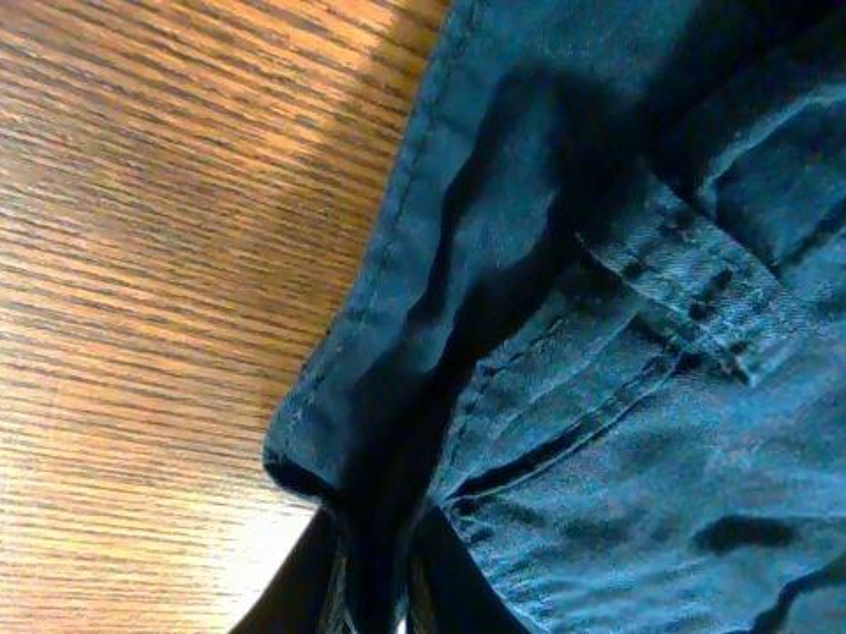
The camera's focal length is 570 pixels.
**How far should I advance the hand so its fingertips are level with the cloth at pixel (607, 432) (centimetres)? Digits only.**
0.6

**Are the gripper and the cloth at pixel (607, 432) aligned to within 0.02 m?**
No.

